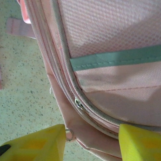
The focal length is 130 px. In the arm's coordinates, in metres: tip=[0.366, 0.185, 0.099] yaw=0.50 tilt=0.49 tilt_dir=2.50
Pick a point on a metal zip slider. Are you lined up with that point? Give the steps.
Metal zip slider: at (79, 104)
Where the gripper would land: (95, 124)
Gap right in the image ≈ -0.011 m
Gap up in the image ≈ 0.017 m
Image right, in the arm's axes = (cos(yaw), sin(yaw)) = (cos(0.50), sin(0.50)) = (0.878, 0.479)
Image up, in the arm's axes = (-sin(yaw), cos(yaw)) = (-0.479, 0.878)
Move = gap right × image right + gap up × image up = -0.011 × (0.878, 0.479) + 0.017 × (-0.479, 0.878) = (-0.018, 0.010) m
Target = tip + move = (0.366, 0.185) + (-0.018, 0.010) = (0.348, 0.195) m
Length of the move = √((-0.018)² + 0.010²) = 0.021 m
Lined up (within 0.02 m)? 0.021 ≥ 0.02, so no
